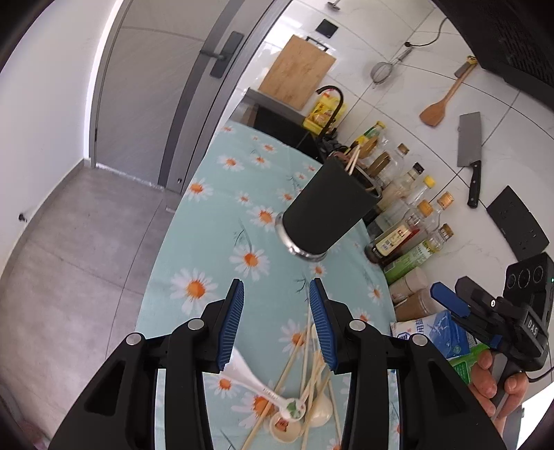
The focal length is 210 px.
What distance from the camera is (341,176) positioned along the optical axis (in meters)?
0.283

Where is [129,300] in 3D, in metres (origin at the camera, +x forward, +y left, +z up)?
(0.846, 0.748, -0.348)

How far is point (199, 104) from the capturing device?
0.972 m

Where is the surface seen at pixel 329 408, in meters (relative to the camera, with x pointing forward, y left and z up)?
(0.196, -0.065, -0.224)

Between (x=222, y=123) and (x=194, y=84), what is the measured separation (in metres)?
0.288

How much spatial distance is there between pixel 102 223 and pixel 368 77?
1751mm

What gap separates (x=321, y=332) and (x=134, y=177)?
167.2cm

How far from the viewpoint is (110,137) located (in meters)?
1.012

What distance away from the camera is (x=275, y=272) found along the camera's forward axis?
320 mm

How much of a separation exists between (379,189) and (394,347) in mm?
316

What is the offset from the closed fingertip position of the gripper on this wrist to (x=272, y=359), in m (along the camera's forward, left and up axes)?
(0.096, 0.007, -0.120)

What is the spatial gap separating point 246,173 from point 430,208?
16.34 inches

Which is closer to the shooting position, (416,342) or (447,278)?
(416,342)

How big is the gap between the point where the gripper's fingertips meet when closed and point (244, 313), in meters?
0.144

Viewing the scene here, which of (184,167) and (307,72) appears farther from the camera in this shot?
(184,167)

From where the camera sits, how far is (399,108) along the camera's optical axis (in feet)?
2.134

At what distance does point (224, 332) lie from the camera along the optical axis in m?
0.077

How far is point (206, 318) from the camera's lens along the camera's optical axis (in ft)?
0.273

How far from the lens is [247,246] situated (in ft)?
1.059

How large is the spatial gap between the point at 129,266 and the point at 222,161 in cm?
92.9

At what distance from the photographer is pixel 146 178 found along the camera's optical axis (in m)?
1.308

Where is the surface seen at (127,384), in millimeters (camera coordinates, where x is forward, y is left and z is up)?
(40, 46, -47)

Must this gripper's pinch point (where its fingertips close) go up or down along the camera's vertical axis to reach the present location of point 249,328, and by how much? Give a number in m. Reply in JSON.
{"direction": "down", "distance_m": 0.083}

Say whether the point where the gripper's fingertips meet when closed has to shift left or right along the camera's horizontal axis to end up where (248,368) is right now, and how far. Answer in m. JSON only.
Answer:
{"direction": "left", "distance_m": 0.032}

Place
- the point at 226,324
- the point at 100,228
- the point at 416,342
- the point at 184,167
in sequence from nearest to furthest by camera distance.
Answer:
1. the point at 416,342
2. the point at 226,324
3. the point at 100,228
4. the point at 184,167

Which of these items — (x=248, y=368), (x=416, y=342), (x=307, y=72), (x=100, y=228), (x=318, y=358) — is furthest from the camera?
(x=100, y=228)
